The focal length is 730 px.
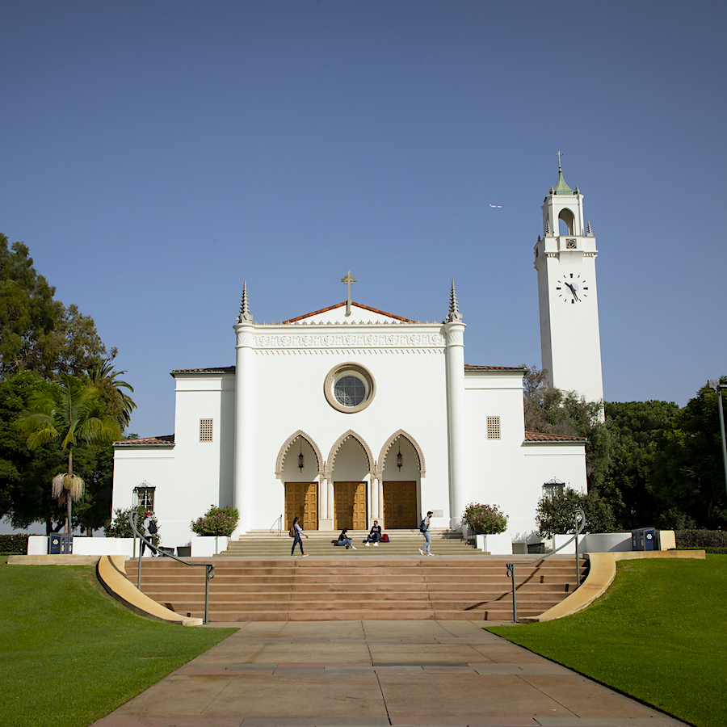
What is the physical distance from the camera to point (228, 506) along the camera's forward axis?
30328 millimetres

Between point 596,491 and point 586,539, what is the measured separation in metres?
14.9

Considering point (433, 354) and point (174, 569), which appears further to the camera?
point (433, 354)

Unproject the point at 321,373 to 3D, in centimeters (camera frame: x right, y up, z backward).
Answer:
(-180, -44, -3139)

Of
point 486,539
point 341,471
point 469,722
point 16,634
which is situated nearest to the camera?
point 469,722

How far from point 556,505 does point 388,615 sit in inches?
515

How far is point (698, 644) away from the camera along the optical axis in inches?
516

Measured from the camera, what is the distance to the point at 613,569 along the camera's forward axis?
19672 millimetres

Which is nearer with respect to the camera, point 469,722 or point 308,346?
point 469,722

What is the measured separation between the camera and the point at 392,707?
327 inches

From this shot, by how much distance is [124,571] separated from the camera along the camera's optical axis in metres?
20.7

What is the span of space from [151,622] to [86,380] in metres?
32.9

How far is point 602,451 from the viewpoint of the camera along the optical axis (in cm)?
4556

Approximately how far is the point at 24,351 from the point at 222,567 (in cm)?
3107

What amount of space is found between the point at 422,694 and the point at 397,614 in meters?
9.22

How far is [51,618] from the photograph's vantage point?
52.5 feet

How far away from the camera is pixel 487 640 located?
13.7 metres

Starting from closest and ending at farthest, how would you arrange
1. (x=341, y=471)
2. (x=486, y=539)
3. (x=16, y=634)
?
(x=16, y=634)
(x=486, y=539)
(x=341, y=471)

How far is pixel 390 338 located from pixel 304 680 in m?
22.8

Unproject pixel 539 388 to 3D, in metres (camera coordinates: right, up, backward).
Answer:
(12.99, -1.88, -53.72)

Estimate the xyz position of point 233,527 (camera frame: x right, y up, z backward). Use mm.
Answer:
(-5057, -6340, -28156)

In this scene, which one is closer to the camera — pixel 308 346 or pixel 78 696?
pixel 78 696

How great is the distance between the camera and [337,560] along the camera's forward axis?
2156cm
